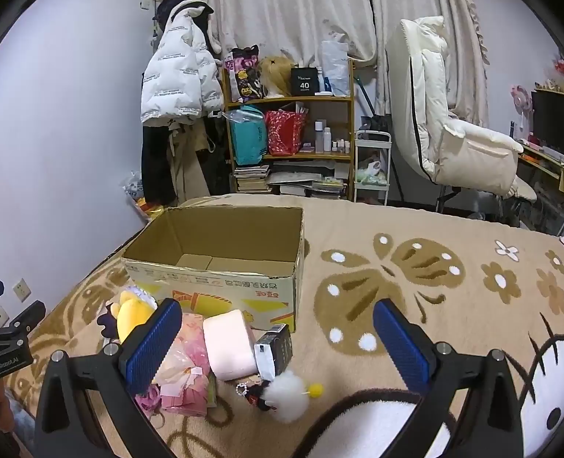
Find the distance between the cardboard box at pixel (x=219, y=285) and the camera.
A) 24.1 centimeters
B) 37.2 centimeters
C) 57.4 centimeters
A

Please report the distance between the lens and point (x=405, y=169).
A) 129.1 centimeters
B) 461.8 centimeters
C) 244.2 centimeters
A

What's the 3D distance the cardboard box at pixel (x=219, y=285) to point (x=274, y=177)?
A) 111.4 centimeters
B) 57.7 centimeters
A

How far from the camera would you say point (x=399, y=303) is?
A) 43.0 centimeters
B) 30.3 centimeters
B

